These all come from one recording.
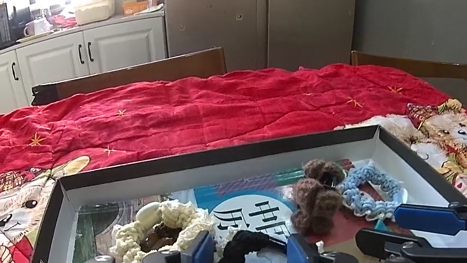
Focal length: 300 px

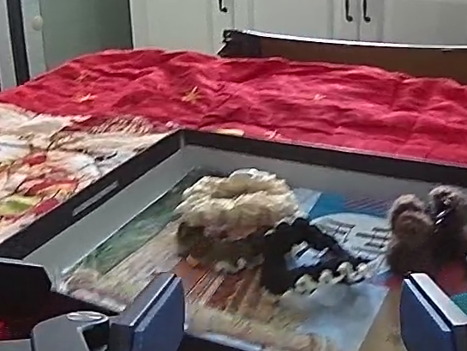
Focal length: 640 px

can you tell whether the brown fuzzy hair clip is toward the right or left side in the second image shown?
right

